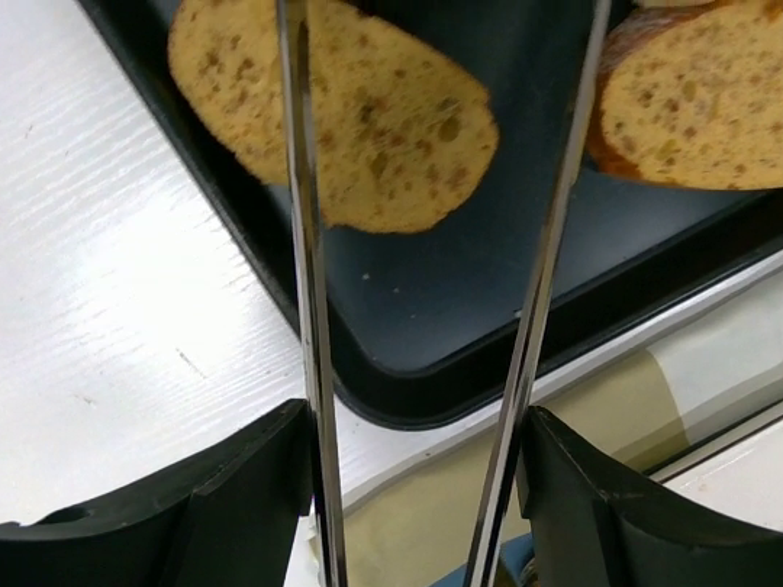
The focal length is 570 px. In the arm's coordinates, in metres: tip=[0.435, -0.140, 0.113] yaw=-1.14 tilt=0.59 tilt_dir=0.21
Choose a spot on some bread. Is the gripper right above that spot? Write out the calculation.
Bread: pixel (405, 131)
Where the gripper would land: (389, 322)
Offset right in the image: about 0.004 m
Offset up in the image: about 0.073 m
Image right, in the arm's axes = (cos(yaw), sin(yaw)) = (cos(-1.14), sin(-1.14)) = (0.418, -0.909)
Image up, in the arm's axes = (-sin(yaw), cos(yaw)) = (0.909, 0.418)
Move = offset right * image right + offset up * image up = 0.004 * (0.418, -0.909) + 0.073 * (0.909, 0.418) = (0.068, 0.027) m
Target = tip + move = (0.435, -0.140) + (0.068, 0.027) = (0.503, -0.113) m
Distance to move = sqrt(0.068^2 + 0.027^2) = 0.073 m
Lined up (within 0.02 m)? 0.073 >= 0.02, so no
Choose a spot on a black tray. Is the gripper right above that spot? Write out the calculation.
Black tray: pixel (425, 305)
Where the gripper would land: (389, 322)
Offset right in the image: about 0.015 m
Offset up in the image: about 0.007 m
Image right, in the arm's axes = (cos(yaw), sin(yaw)) = (cos(-1.14), sin(-1.14)) = (0.418, -0.909)
Image up, in the arm's axes = (-sin(yaw), cos(yaw)) = (0.909, 0.418)
Move = offset right * image right + offset up * image up = 0.015 * (0.418, -0.909) + 0.007 * (0.909, 0.418) = (0.013, -0.011) m
Target = tip + move = (0.435, -0.140) + (0.013, -0.011) = (0.448, -0.151) m
Distance to move = sqrt(0.013^2 + (-0.011)^2) = 0.017 m
Lined up (within 0.02 m)? 0.017 < 0.02, so yes
